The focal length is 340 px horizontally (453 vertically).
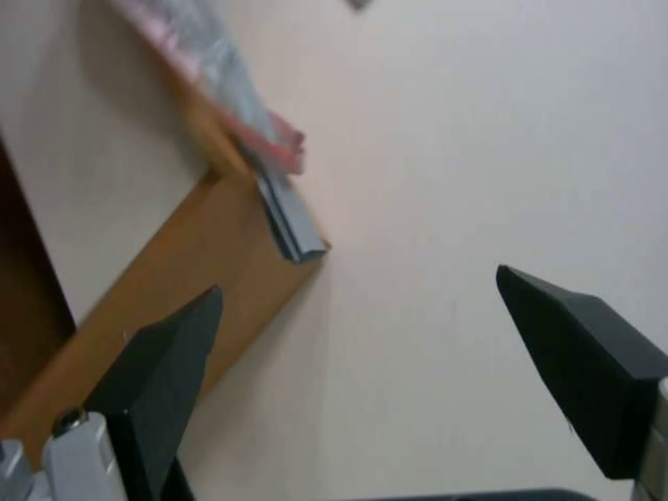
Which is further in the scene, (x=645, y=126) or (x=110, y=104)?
(x=645, y=126)

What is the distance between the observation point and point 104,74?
0.287 metres

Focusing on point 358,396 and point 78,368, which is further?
point 358,396

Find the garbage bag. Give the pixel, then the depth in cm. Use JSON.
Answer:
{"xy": [216, 77], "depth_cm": 26.1}

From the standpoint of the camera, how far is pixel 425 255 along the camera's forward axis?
52.6 cm

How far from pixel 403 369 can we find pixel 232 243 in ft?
1.038

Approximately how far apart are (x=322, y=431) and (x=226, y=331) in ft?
0.663

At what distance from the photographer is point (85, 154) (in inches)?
11.22

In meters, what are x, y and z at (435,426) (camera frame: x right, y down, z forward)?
(0.153, 0.196, 0.499)

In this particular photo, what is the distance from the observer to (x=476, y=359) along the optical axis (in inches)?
19.45

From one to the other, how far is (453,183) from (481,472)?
32.2cm

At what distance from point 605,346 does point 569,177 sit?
50.4cm

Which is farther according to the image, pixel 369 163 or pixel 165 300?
pixel 369 163

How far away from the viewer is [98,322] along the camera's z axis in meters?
0.268

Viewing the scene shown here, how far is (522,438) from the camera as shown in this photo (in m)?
0.470

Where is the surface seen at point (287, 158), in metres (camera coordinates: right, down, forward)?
(-0.040, -0.060, 0.295)

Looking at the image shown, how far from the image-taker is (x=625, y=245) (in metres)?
0.459

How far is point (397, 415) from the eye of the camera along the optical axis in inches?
20.22
